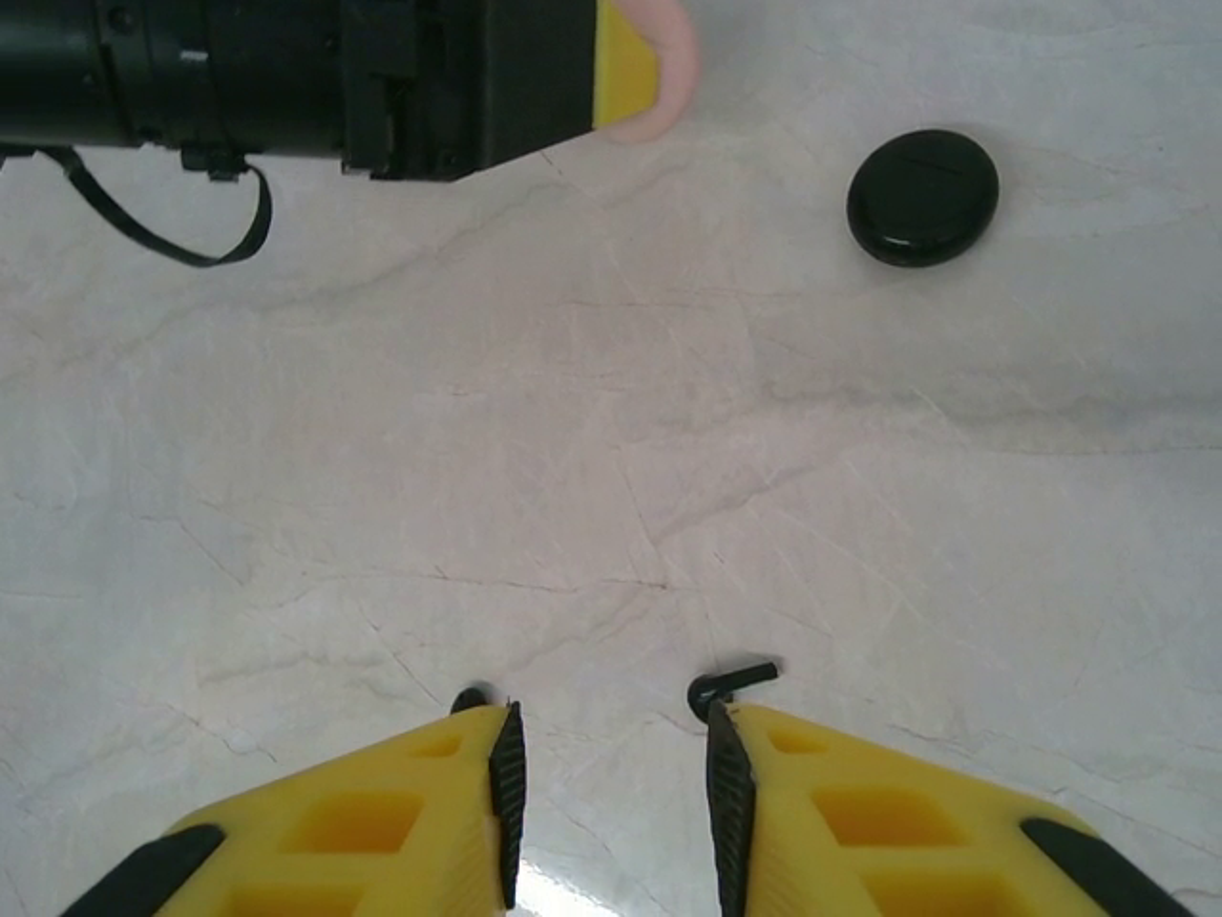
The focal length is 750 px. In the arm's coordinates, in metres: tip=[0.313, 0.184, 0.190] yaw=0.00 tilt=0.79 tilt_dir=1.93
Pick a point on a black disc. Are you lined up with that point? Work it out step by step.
Black disc: pixel (923, 195)
Where the gripper would land if lowered straight down: (791, 693)
Offset right in the picture ≈ 0.060 m
Offset up in the picture ≈ 0.164 m
Picture right, in the arm's axes = (cos(yaw), sin(yaw)) = (cos(0.00), sin(0.00)) = (1.000, 0.000)
Picture up, in the arm's axes = (-sin(yaw), cos(yaw)) = (0.000, 1.000)
Move = offset right × picture right + offset up × picture up = 0.060 × (1.000, 0.000) + 0.164 × (0.000, 1.000) = (0.060, 0.164) m
New position = tip + move = (0.313, 0.184) + (0.060, 0.164) = (0.373, 0.348) m
Distance to move = √(0.060² + 0.164²) = 0.175 m
Lined up (within 0.02 m)? 0.175 ≥ 0.02, so no
